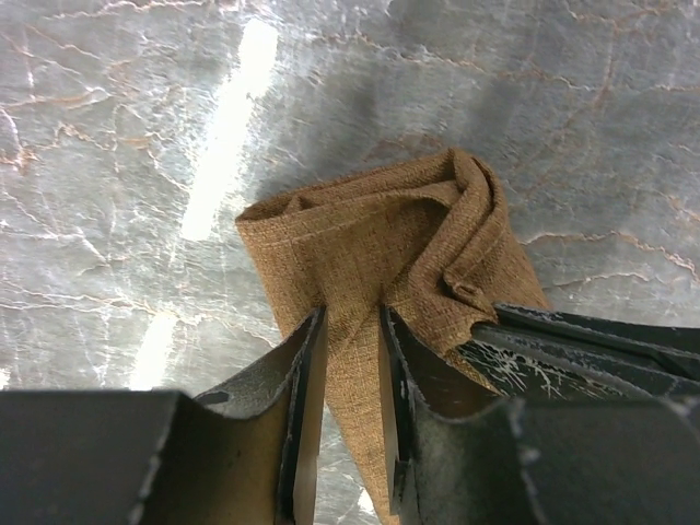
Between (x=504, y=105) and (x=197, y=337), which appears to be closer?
(x=504, y=105)

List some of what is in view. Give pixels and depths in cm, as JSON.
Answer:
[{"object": "napkin", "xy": [372, 241], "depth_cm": 13.8}]

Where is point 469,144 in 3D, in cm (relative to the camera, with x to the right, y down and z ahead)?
(3.8, -4.0, 14.5)

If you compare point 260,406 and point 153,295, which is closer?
point 260,406

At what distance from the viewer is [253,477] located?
0.057 m

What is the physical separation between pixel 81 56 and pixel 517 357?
0.496 feet

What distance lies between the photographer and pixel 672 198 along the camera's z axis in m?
0.158

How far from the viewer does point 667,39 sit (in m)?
0.132

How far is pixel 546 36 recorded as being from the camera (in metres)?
0.130

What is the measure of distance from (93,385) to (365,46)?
17.9 cm

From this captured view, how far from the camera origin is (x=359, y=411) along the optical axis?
0.179 metres

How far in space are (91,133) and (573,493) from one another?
0.522 feet

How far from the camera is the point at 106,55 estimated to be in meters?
0.127

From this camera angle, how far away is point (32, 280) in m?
0.162

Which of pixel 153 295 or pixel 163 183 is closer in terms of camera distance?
pixel 163 183

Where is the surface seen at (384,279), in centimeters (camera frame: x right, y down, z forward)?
(0.9, 0.5, 14.5)

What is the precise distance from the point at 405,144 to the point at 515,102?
0.125ft

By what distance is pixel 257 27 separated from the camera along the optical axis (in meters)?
0.126
